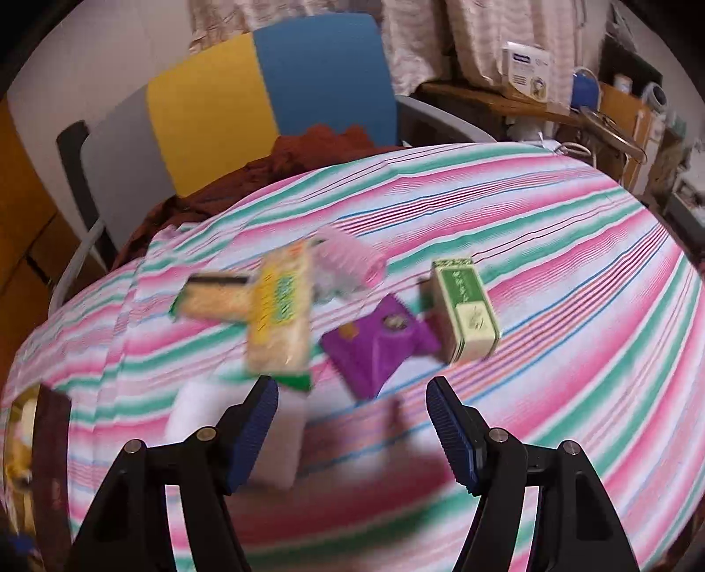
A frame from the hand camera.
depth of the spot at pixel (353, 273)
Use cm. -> about 19.9 cm
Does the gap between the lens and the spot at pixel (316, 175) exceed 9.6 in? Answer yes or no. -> yes
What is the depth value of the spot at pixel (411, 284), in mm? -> about 212 mm
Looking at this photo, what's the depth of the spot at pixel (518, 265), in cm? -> about 20.7 cm
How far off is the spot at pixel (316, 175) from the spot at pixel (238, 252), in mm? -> about 146 mm
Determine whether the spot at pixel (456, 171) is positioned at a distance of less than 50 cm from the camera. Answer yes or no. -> yes
